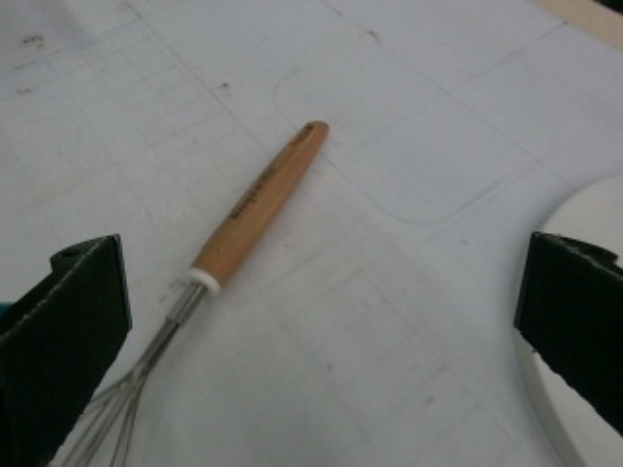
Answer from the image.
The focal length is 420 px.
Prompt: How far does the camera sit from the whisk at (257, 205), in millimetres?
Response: 211 mm

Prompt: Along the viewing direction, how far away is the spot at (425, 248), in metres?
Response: 0.221 m

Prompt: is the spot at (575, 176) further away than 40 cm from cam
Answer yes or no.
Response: No

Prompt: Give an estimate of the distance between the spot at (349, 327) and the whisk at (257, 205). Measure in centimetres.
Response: 7.4 cm

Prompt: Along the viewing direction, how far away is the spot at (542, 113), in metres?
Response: 0.276 m

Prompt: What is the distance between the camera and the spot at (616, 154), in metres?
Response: 0.260 m

